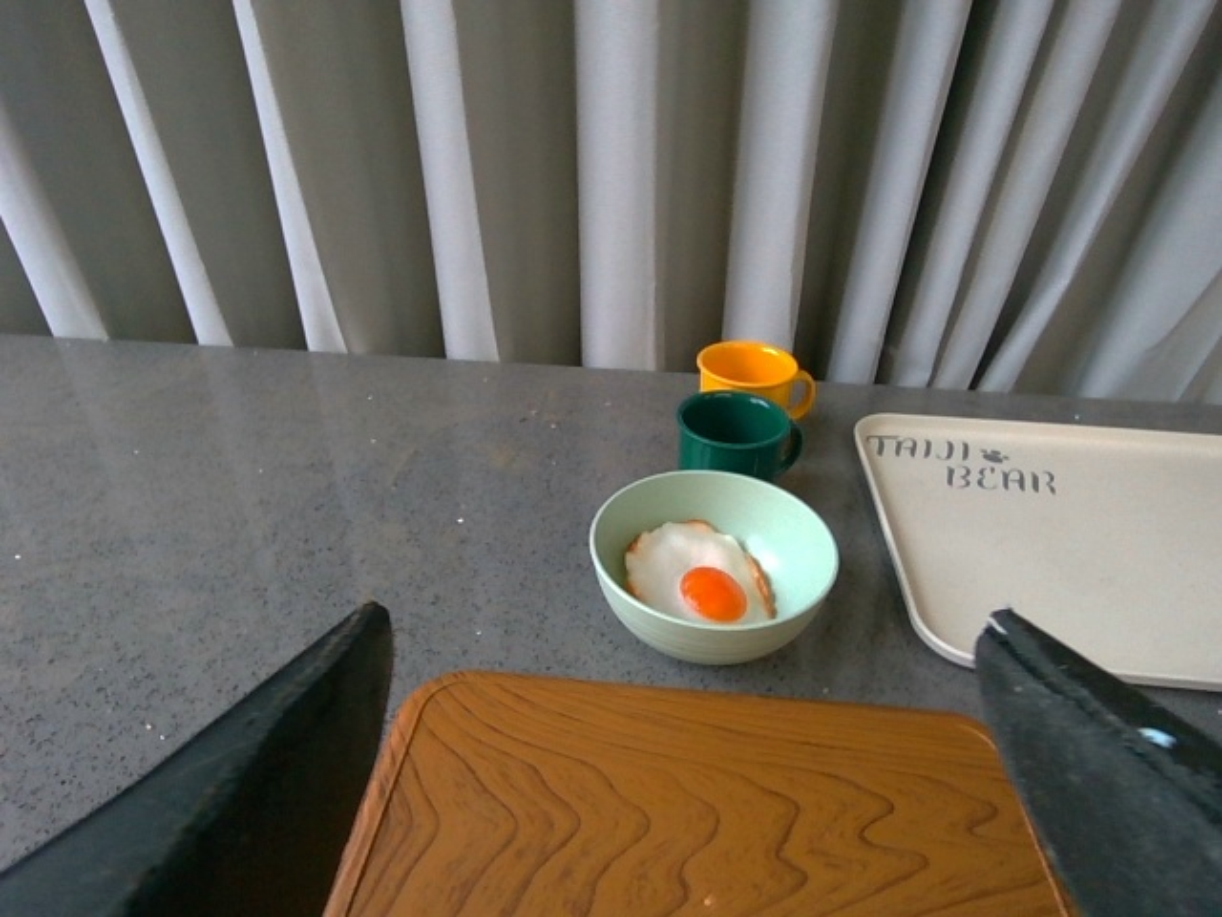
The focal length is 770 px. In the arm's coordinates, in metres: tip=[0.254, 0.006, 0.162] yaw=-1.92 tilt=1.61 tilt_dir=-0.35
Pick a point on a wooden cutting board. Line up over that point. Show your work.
Wooden cutting board: pixel (707, 805)
Spot straight below the gripper: below the picture
Offset right in the picture ≈ 0.038 m
Offset up in the picture ≈ 0.134 m
Picture right, in the arm's axes = (cos(yaw), sin(yaw)) = (cos(-1.92), sin(-1.92)) = (-0.342, -0.940)
Picture up, in the arm's axes = (-sin(yaw), cos(yaw)) = (0.940, -0.342)
Move = offset right × picture right + offset up × picture up = 0.038 × (-0.342, -0.940) + 0.134 × (0.940, -0.342) = (0.113, -0.082) m
Target = tip + move = (0.254, 0.006) + (0.113, -0.082) = (0.367, -0.076) m
Length of the move = √(0.113² + (-0.082)²) = 0.140 m
Already lined up (within 0.02 m)? 0.140 ≥ 0.02, so no
